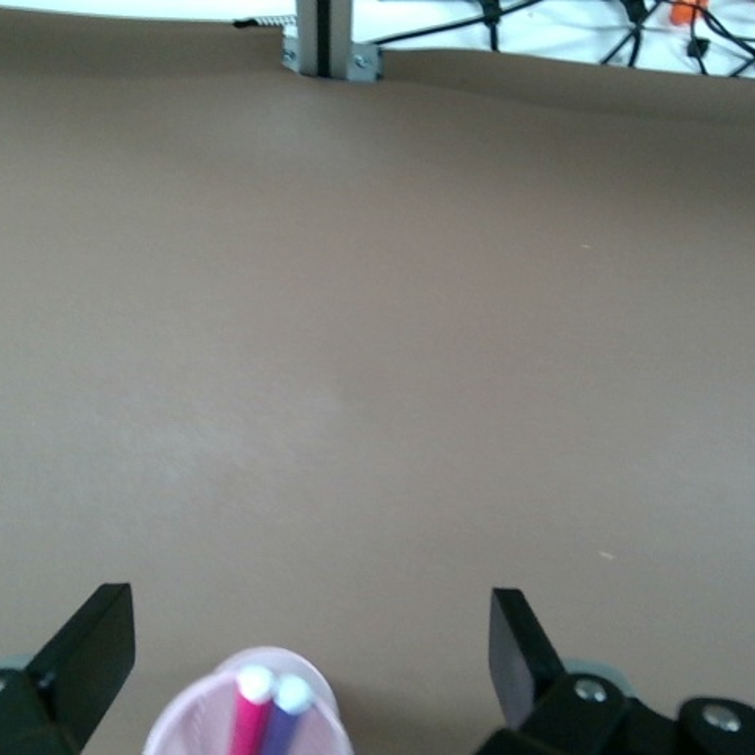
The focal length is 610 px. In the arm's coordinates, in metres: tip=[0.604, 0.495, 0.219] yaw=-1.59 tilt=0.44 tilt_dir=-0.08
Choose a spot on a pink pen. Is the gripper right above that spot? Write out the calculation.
Pink pen: pixel (255, 683)
Going straight down, the gripper lands at: (331, 592)
Offset right in the picture ≈ -0.029 m
Offset up in the picture ≈ -0.034 m
Picture right, in the arm's axes = (cos(yaw), sin(yaw)) = (cos(-1.59), sin(-1.59)) = (-0.019, -1.000)
Picture up, in the arm's axes = (-sin(yaw), cos(yaw)) = (1.000, -0.019)
Move = offset right · picture right + offset up · picture up = -0.029 · (-0.019, -1.000) + (-0.034) · (1.000, -0.019) = (-0.033, 0.030) m
New position = tip + move = (0.604, 0.495) + (-0.033, 0.030) = (0.571, 0.525) m
Length of the move = √((-0.033)² + 0.030²) = 0.045 m
Lined up (within 0.02 m)? 0.045 ≥ 0.02, so no
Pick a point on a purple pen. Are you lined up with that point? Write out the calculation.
Purple pen: pixel (294, 699)
Going straight down, the gripper lands at: (331, 592)
Offset right in the picture ≈ -0.013 m
Offset up in the picture ≈ -0.041 m
Picture right, in the arm's axes = (cos(yaw), sin(yaw)) = (cos(-1.59), sin(-1.59)) = (-0.019, -1.000)
Picture up, in the arm's axes = (-sin(yaw), cos(yaw)) = (1.000, -0.019)
Move = offset right · picture right + offset up · picture up = -0.013 · (-0.019, -1.000) + (-0.041) · (1.000, -0.019) = (-0.041, 0.014) m
New position = tip + move = (0.604, 0.495) + (-0.041, 0.014) = (0.563, 0.509) m
Length of the move = √((-0.041)² + 0.014²) = 0.043 m
Lined up (within 0.02 m)? 0.043 ≥ 0.02, so no
